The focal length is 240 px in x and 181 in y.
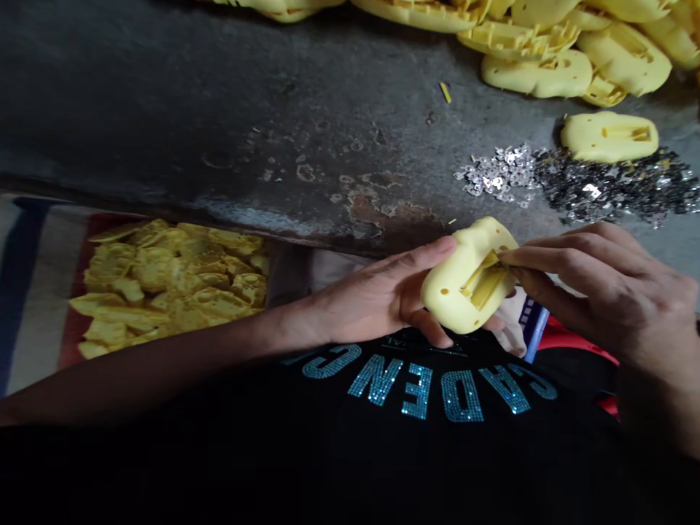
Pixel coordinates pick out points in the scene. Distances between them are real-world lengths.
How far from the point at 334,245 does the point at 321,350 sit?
114mm

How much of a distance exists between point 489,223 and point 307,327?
160mm

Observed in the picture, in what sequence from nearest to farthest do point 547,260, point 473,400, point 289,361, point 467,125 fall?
point 547,260, point 473,400, point 289,361, point 467,125

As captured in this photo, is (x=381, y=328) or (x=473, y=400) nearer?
(x=473, y=400)

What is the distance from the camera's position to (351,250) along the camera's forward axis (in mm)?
229

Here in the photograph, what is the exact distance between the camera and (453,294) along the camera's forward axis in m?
0.122

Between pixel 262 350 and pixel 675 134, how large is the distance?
0.512m

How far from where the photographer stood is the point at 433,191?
218 millimetres

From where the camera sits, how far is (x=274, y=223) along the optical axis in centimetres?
24.1

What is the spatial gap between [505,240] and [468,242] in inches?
1.60

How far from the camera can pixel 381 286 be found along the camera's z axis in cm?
14.8

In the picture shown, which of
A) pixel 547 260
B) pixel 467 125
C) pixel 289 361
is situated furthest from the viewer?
pixel 467 125

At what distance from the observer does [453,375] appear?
0.147 metres

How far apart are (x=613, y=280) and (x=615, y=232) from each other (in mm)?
46

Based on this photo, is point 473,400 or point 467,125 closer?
point 473,400

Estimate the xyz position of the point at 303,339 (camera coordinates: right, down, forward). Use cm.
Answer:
(-2.8, 6.9, 18.0)

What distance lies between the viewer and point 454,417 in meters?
0.127

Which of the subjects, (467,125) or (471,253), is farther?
(467,125)

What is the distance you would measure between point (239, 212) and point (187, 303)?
552 mm

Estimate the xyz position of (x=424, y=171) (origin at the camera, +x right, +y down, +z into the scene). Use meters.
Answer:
(0.071, -0.120, 0.220)

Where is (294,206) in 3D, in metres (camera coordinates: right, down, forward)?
(-0.046, -0.067, 0.239)

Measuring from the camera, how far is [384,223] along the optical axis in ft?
0.734

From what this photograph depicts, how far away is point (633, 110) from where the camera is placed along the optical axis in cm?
18.1
